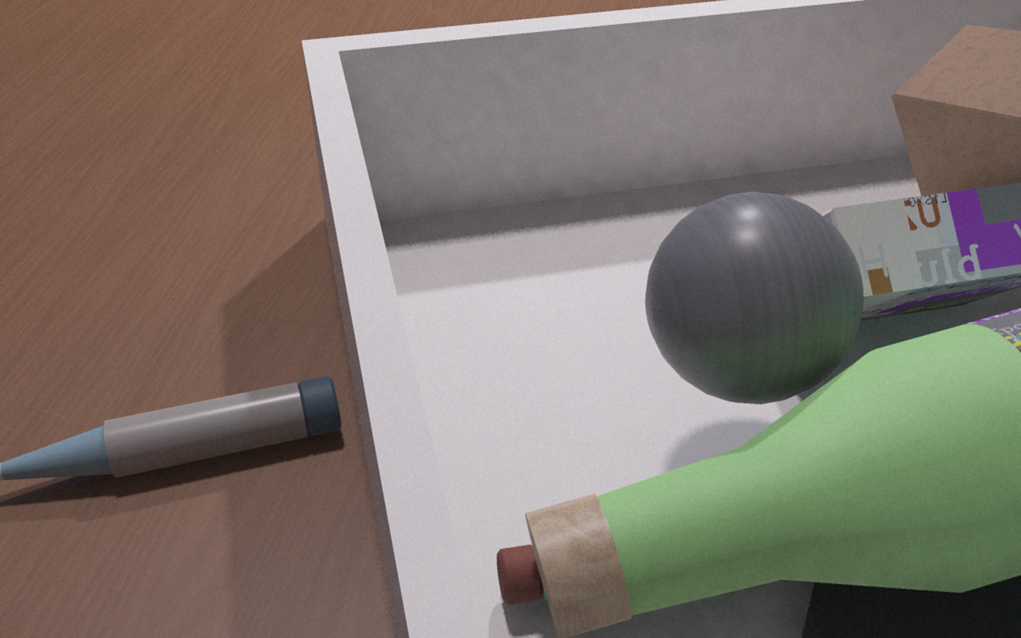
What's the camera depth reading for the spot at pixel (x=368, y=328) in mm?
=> Roughly 248 mm from the viewpoint.
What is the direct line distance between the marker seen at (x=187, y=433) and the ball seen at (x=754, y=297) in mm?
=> ~166 mm
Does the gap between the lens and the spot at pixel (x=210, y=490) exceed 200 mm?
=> Yes
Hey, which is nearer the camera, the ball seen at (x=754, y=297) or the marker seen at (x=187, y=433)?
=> The ball sits closer.
